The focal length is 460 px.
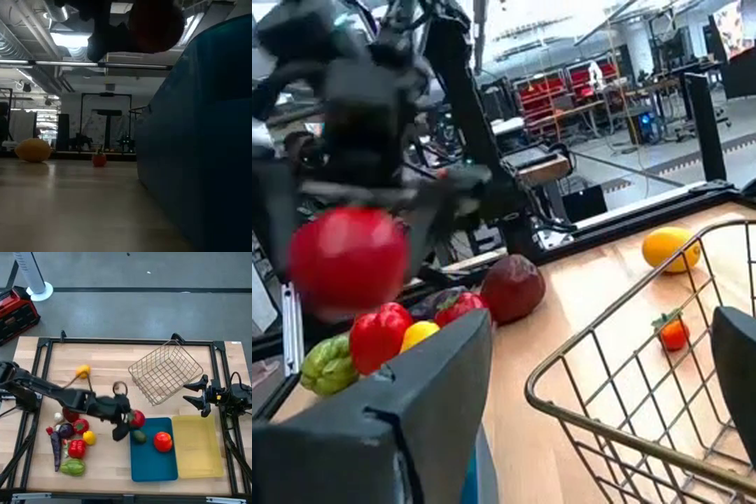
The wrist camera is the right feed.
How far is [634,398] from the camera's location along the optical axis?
364 mm

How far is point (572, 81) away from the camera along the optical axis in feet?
15.130

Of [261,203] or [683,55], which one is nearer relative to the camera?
[261,203]

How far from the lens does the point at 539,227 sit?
0.815 metres

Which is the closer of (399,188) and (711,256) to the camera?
(399,188)

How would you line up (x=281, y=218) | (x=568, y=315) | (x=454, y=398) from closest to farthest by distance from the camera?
1. (x=454, y=398)
2. (x=281, y=218)
3. (x=568, y=315)

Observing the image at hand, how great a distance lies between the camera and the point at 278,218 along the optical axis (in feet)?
1.024

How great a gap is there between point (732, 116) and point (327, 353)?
16.823ft

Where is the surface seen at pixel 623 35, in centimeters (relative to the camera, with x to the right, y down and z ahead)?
(121.6, -219.2, 446.9)

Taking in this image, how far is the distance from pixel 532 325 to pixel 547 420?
0.181 metres

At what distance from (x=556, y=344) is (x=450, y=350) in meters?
0.423

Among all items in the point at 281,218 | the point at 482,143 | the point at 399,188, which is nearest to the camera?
the point at 281,218

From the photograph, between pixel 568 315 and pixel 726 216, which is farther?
pixel 726 216

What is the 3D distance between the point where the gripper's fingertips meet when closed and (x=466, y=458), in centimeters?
4.2

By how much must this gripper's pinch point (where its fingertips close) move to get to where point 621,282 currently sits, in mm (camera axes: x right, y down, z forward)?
(130, 21, 475)

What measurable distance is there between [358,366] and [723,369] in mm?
507

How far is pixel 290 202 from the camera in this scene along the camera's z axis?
12.48 inches

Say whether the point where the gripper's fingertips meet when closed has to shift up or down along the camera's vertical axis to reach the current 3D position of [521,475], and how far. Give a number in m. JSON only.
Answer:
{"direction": "down", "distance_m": 0.146}

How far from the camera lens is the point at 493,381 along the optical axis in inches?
18.43

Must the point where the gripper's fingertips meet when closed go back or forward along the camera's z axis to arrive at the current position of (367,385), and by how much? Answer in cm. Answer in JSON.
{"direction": "back", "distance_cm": 3.7}

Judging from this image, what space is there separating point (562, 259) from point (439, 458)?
675 millimetres

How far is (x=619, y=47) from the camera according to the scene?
14.784ft

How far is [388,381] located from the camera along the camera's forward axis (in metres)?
0.070

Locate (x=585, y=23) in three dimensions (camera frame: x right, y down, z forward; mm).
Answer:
(823, -2287, 4453)

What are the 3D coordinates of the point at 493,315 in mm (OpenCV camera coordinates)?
(-11, 81, 579)

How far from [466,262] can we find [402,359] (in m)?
0.763

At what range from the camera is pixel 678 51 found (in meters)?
4.426
